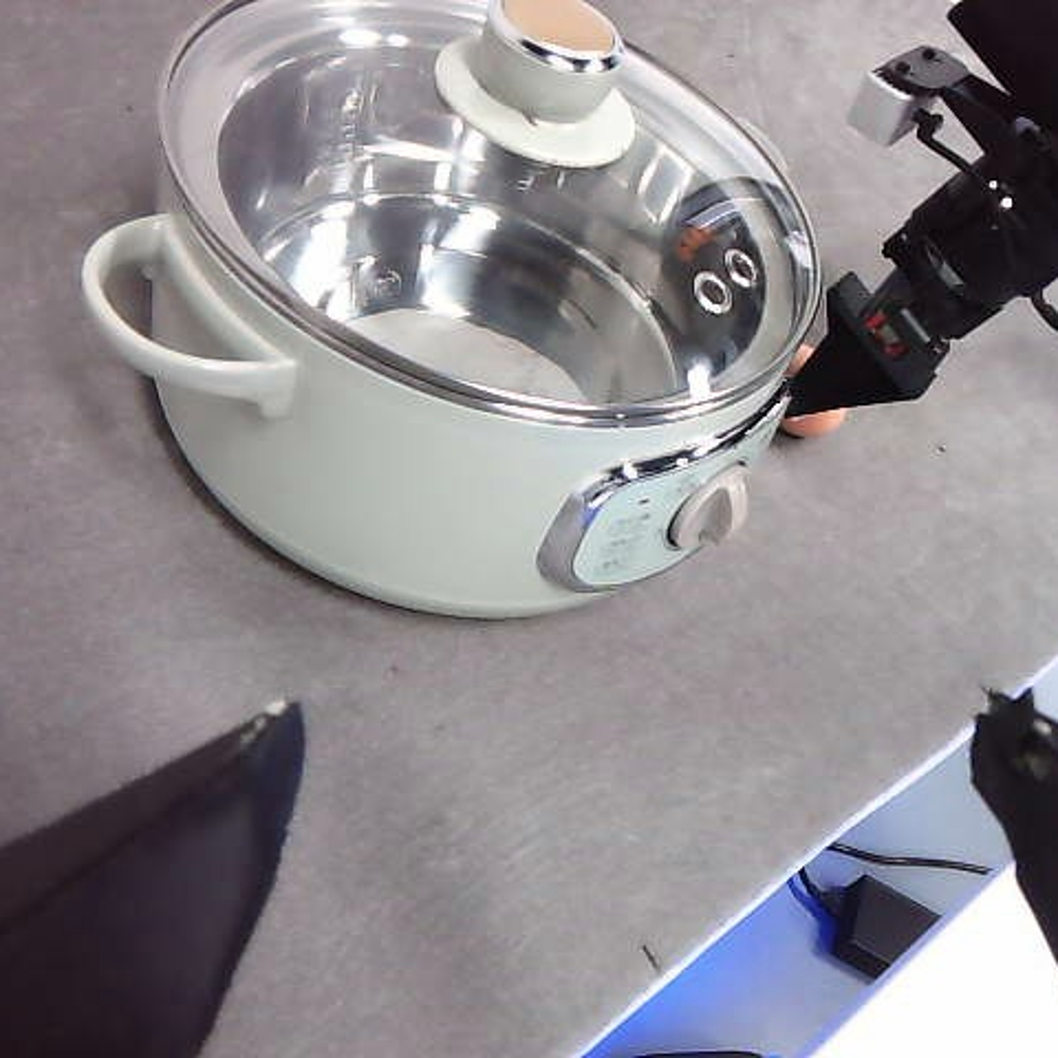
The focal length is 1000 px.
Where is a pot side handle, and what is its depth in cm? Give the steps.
Location: (139, 243)
Endpoints: (102, 239), (243, 400)
Size in the image = sqrt((243 - 102)^2 + (400 - 239)^2) = 214 px
Actual size ≈ 6.5 cm
Distance = focal length * actual size / size in the image = 1000 * 6.5 / 214 = 30.4 cm
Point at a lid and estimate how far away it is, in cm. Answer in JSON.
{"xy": [499, 208], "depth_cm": 44.9}
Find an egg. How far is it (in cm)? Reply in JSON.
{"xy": [816, 424], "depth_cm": 53.7}
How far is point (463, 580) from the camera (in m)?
0.359
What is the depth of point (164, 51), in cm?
54.4
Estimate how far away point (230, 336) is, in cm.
29.9
